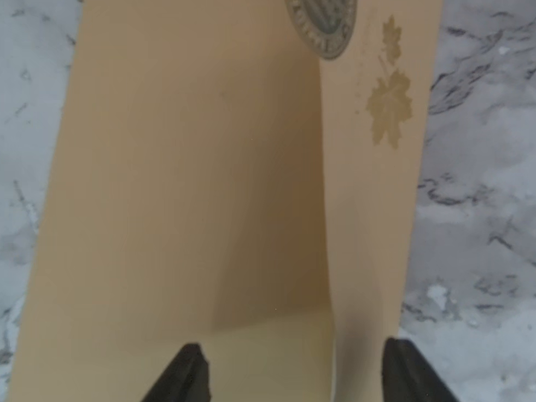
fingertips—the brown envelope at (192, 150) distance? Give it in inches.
Approx. 2.3 inches.

